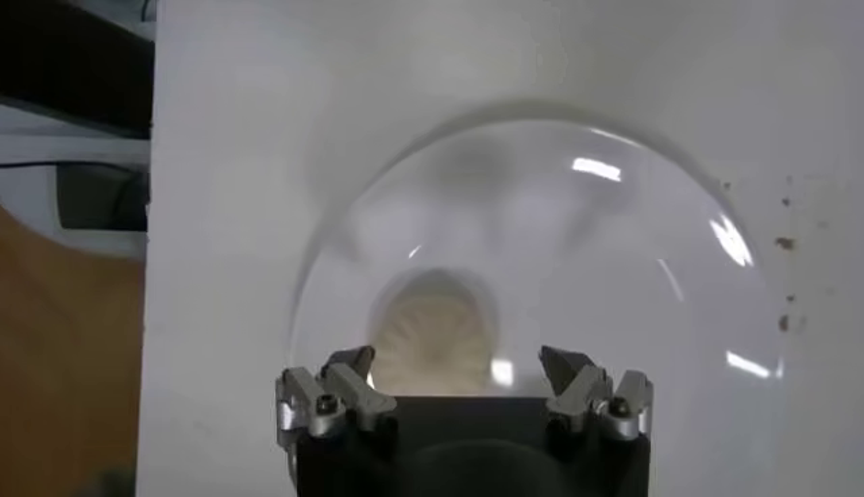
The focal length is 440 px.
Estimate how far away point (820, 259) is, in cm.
31.1
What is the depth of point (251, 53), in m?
0.301
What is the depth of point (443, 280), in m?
0.295
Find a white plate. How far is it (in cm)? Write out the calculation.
Pixel: (542, 205)
Endpoints: (350, 211), (780, 368)
Size in pixels = √((780 − 350)² + (368 − 211)²) = 458 px
Actual size ≈ 30.6 cm
Distance from the camera = focal length × actual size / size in pixels = 440 × 30.6 / 458 = 29.4 cm
